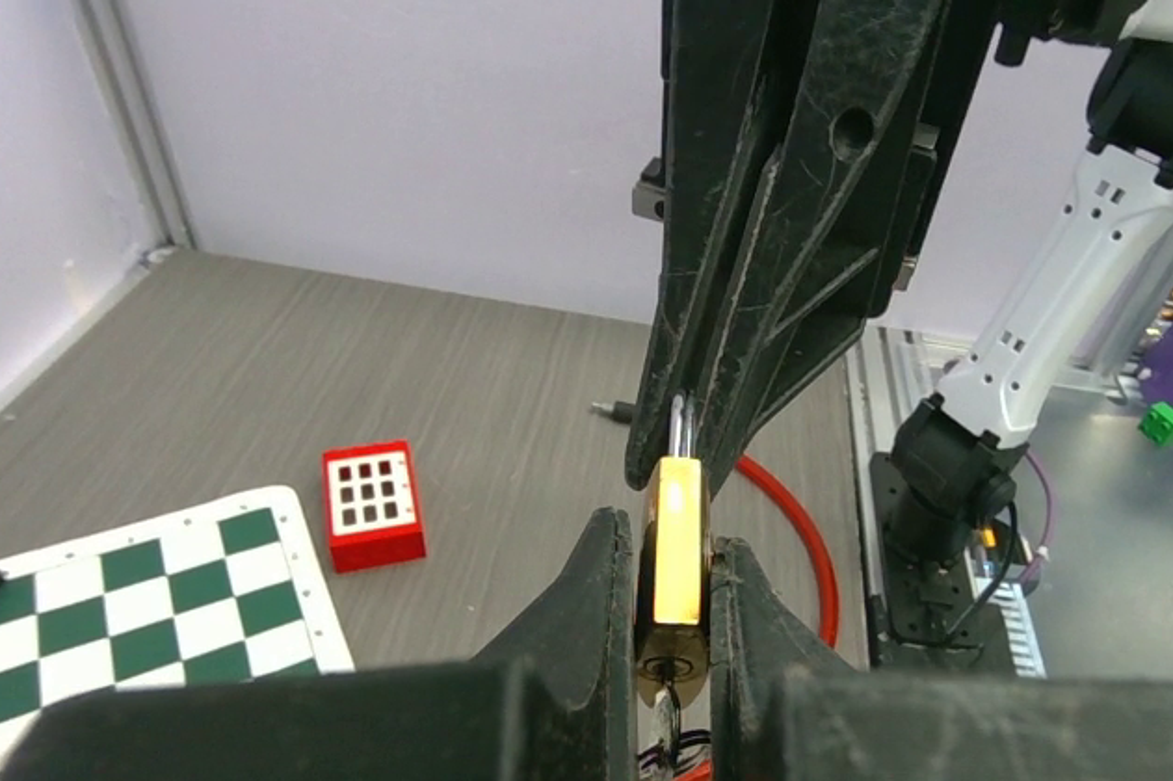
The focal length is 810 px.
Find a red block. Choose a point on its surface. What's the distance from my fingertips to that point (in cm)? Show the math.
Where the fingertips would meet: at (683, 547), depth ~ 14.9 cm
Red block: at (369, 473), depth ~ 60.8 cm
Ahead = object depth - fingertip depth = 60.8 - 14.9 = 45.9 cm
Right of the fingertips ~ -24.8 cm
Down from the fingertips ~ 0.1 cm
Straight-line distance = sqrt(ahead**2 + right**2 + down**2) = sqrt(45.9**2 + (-24.8)**2 + 0.1**2) = 52.2 cm
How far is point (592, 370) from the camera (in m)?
0.784
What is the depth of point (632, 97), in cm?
73.6
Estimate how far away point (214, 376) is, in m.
0.704
